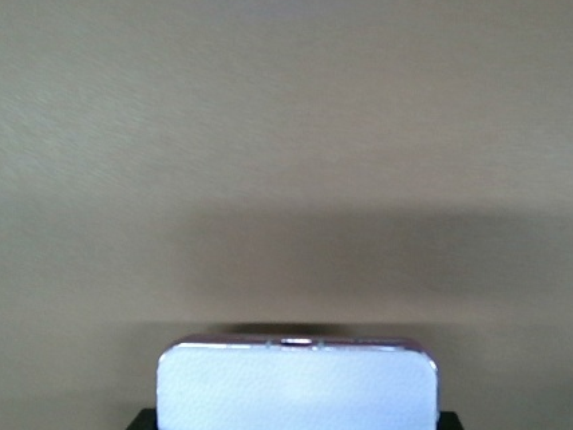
Measured from the camera, the surface at (237, 397) is 132 millimetres away.
The surface at (18, 213) appears at a camera distance of 170 millimetres.
The surface at (529, 316) sits 169 millimetres from the camera.
